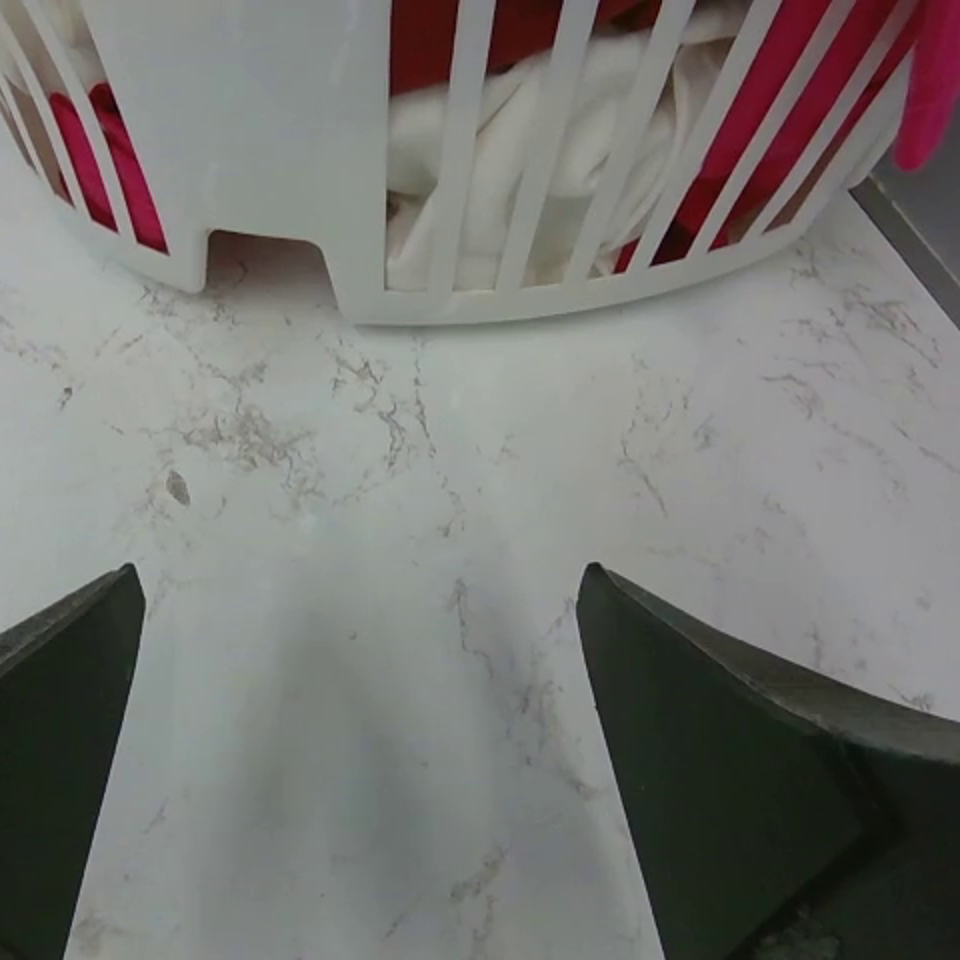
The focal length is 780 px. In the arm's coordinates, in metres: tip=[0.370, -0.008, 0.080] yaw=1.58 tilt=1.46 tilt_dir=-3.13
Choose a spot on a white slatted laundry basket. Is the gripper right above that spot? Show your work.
White slatted laundry basket: pixel (255, 105)
Where the gripper would land: (361, 706)
Offset right in the image: about -0.025 m
Offset up in the image: about 0.115 m
Image right, in the arm's axes = (cos(yaw), sin(yaw)) = (cos(1.58), sin(1.58)) = (-0.009, 1.000)
Image up, in the arm's axes = (-sin(yaw), cos(yaw)) = (-1.000, -0.009)
Move = offset right * image right + offset up * image up = -0.025 * (-0.009, 1.000) + 0.115 * (-1.000, -0.009) = (-0.115, -0.026) m
New position = tip + move = (0.370, -0.008) + (-0.115, -0.026) = (0.255, -0.034) m
Distance to move = sqrt((-0.115)^2 + (-0.026)^2) = 0.118 m
Lined up (within 0.02 m)? 0.118 >= 0.02, so no
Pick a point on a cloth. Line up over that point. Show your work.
Cloth: pixel (507, 115)
Where the gripper would land: (361, 706)
Offset right in the image: about 0.036 m
Offset up in the image: about 0.113 m
Image right, in the arm's axes = (cos(yaw), sin(yaw)) = (cos(1.58), sin(1.58)) = (-0.009, 1.000)
Image up, in the arm's axes = (-sin(yaw), cos(yaw)) = (-1.000, -0.009)
Move = offset right * image right + offset up * image up = 0.036 * (-0.009, 1.000) + 0.113 * (-1.000, -0.009) = (-0.113, 0.035) m
New position = tip + move = (0.370, -0.008) + (-0.113, 0.035) = (0.257, 0.027) m
Distance to move = sqrt((-0.113)^2 + 0.035^2) = 0.118 m
Already lined up (within 0.02 m)? 0.118 >= 0.02, so no
